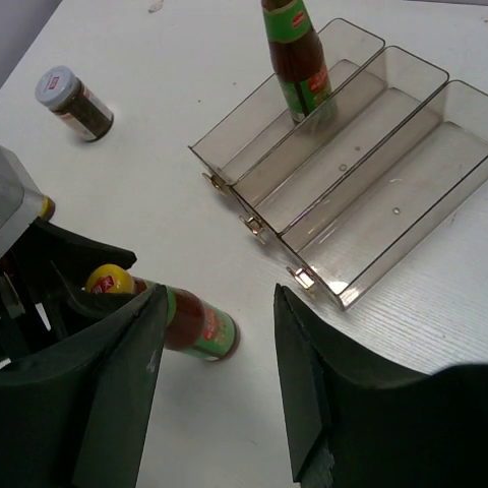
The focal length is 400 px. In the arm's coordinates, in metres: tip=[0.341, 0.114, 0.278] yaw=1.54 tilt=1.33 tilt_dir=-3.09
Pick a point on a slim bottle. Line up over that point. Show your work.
Slim bottle: at (294, 43)
Spot straight below the gripper: (327, 378)
Error right in the image: about 0.016 m (measured parallel to the ground, though from here the point appears left of the landing spot)
Error up in the image: about 0.280 m
Image right, in the arm's axes = (cos(yaw), sin(yaw)) = (cos(1.54), sin(1.54)) = (0.031, 1.000)
Image up, in the arm's axes = (-sin(yaw), cos(yaw)) = (-1.000, 0.031)
Move = error right * image right + error up * image up = 0.016 * (0.031, 1.000) + 0.280 * (-1.000, 0.031) = (-0.280, 0.025) m
Goal = tip + move = (0.341, 0.114) + (-0.280, 0.025) = (0.061, 0.139) m
Length of the move = sqrt((-0.280)^2 + 0.025^2) = 0.281 m
Lined up to begin with (within 0.02 m)? 0.281 >= 0.02, so no
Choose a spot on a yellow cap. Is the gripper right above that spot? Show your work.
Yellow cap: at (109, 279)
Spot straight below the gripper: (327, 378)
Error right in the image: about -0.108 m
Error up in the image: about 0.044 m
Image right, in the arm's axes = (cos(yaw), sin(yaw)) = (cos(1.54), sin(1.54)) = (0.031, 1.000)
Image up, in the arm's axes = (-sin(yaw), cos(yaw)) = (-1.000, 0.031)
Move = error right * image right + error up * image up = -0.108 * (0.031, 1.000) + 0.044 * (-1.000, 0.031) = (-0.047, -0.107) m
Goal = tip + move = (0.341, 0.114) + (-0.047, -0.107) = (0.294, 0.007) m
Length of the move = sqrt((-0.047)^2 + (-0.107)^2) = 0.117 m
Lined up (within 0.02 m)? 0.117 >= 0.02, so no
